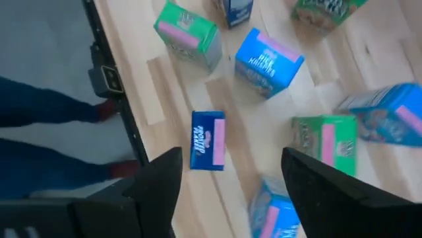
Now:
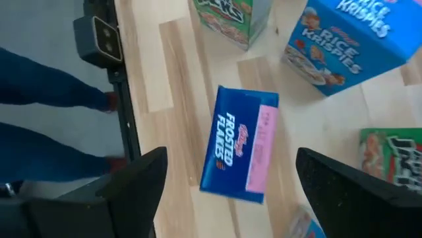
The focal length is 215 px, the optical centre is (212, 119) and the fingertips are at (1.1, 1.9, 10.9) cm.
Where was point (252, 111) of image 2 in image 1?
[211, 123]
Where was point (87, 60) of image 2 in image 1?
[100, 95]
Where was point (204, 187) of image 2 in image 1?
[192, 166]
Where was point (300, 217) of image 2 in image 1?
[261, 182]
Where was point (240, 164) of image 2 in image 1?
[208, 151]
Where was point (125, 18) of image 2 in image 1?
[120, 59]
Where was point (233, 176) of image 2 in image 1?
[206, 158]
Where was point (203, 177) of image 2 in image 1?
[190, 161]
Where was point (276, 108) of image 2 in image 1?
[224, 119]
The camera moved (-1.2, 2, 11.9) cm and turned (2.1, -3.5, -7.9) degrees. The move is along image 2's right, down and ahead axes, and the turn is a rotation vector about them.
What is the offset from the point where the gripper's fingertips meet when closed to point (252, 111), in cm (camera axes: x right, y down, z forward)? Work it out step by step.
In image 1: (211, 123)
Lens distortion: small
Without the rotation = (211, 123) rotated by (-2.1, 3.5, 7.9) degrees = (223, 132)
Parallax in x = 223 − 252 = -29 px
Pixels from centre = 223 − 212 = 11 px
Depth = (focal length × move right − pixels from centre × move ahead) / parallax = (215 × (-1.2) − 11 × 11.9) / (-29) = (-258 − 130.9) / (-29) = -388.9 / (-29) = 13.4 cm
Right of the camera = (x − centre x) × depth / focal length = (252 − 212) × 13.4 / 215 = 2.5 cm
Down from the camera = (y − centre y) × depth / focal length = (111 − 119) × 13.4 / 215 = -0.5 cm
From the fingertips = (right, down, depth) − fingertips = (2.5, -0.5, 13.4) − (1.1, 1.9, 10.9) = (1.4, -2.4, 2.5) cm
Between the fingers? no
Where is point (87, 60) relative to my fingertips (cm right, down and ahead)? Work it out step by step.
In image 1: (100, 95)
Lens distortion: small
Without the rotation = (100, 95) rotated by (-2.1, 3.5, 7.9) degrees = (120, 90)
Parallax in x = 120 − 87 = 33 px
Pixels from centre = 120 − 212 = -92 px
Depth = (focal length × move right − pixels from centre × move ahead) / parallax = (215 × (-1.2) − (-92) × 11.9) / 33 = (-258 − (-1094.8)) / 33 = 836.8 / 33 = 25.4 cm
Right of the camera ≈ -15.0 cm
Down from the camera ≈ -7.1 cm
From the fingertips = (right, down, depth) − fingertips = (-15.0, -7.1, 25.4) − (1.1, 1.9, 10.9) = (-16.1, -9.0, 14.5) cm
Between the fingers? no
